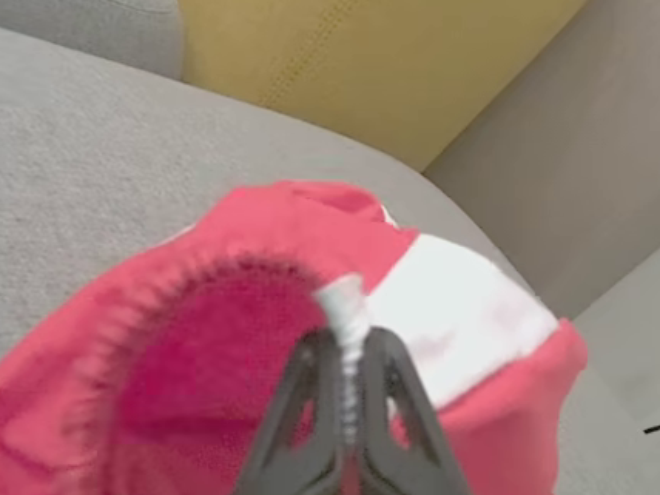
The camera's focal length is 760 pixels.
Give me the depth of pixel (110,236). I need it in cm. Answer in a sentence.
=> It's roughly 25.0 centimetres from the lens.
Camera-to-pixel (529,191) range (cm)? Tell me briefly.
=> Somewhere near 78.7 centimetres.
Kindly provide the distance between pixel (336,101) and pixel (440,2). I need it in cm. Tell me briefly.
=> Around 12.1 centimetres, point to point.
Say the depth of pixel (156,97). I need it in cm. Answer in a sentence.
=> It's 37.0 centimetres away.
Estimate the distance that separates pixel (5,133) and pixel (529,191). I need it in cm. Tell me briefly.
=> roughly 61.9 centimetres
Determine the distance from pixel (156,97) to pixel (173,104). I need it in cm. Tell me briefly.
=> About 1.0 centimetres apart.
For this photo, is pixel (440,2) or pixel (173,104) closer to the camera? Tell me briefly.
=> pixel (173,104)
